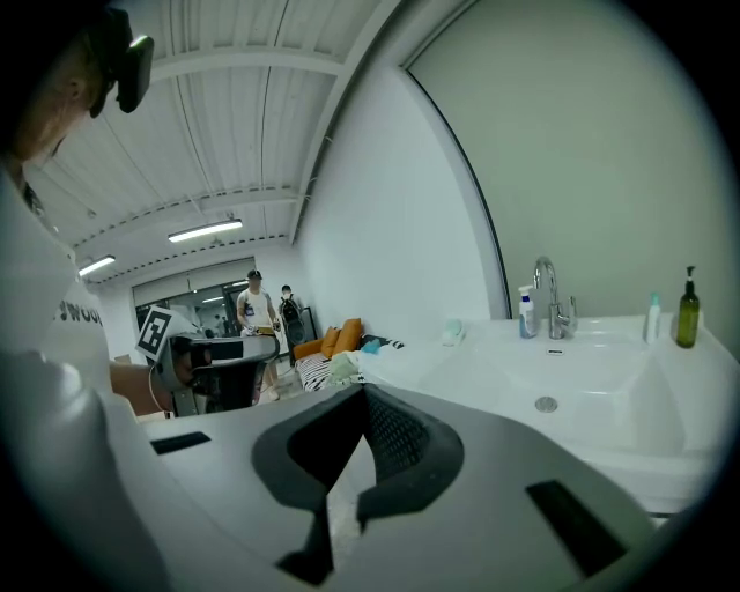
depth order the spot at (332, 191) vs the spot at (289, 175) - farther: The spot at (289, 175)
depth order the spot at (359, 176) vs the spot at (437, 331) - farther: The spot at (359, 176)
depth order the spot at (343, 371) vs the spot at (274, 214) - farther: The spot at (274, 214)
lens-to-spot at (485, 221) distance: 697mm
